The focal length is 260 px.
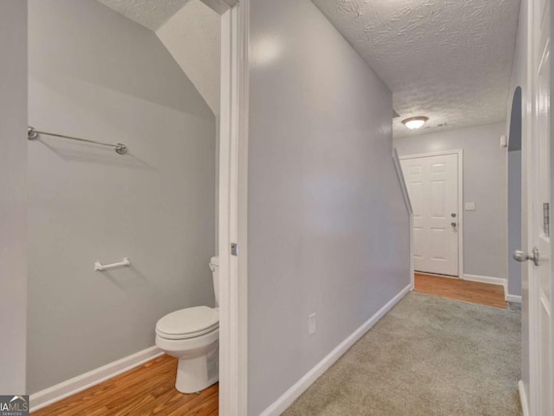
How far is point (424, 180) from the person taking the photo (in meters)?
4.43

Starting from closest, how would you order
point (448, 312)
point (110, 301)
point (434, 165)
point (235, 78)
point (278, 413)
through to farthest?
point (235, 78), point (278, 413), point (110, 301), point (448, 312), point (434, 165)

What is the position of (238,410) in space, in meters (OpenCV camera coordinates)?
(-0.17, 0.90, 1.17)

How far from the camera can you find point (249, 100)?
123cm

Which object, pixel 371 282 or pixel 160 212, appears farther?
pixel 371 282

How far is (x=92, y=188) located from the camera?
170cm

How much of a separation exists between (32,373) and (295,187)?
1.79 meters

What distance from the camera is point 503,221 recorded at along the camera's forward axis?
3.74 metres

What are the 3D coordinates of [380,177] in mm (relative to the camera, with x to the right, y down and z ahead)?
(1021, -299, 2583)

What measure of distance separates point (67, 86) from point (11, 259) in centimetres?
153

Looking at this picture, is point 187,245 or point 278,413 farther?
point 187,245

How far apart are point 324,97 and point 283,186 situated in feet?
2.55

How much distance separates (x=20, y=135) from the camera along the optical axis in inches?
22.3

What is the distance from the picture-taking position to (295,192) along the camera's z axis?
1.51 metres

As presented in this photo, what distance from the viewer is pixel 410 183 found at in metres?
4.56

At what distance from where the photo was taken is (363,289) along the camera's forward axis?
227cm

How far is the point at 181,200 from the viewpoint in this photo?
2157 millimetres

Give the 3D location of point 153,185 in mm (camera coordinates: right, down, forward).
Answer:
(-935, -170, 1992)

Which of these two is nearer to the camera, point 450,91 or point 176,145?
point 176,145

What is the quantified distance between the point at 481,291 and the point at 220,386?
3704mm

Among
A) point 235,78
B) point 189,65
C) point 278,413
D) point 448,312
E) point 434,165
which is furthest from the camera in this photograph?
point 434,165

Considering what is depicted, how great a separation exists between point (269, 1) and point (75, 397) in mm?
2458

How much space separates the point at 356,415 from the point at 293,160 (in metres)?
1.40
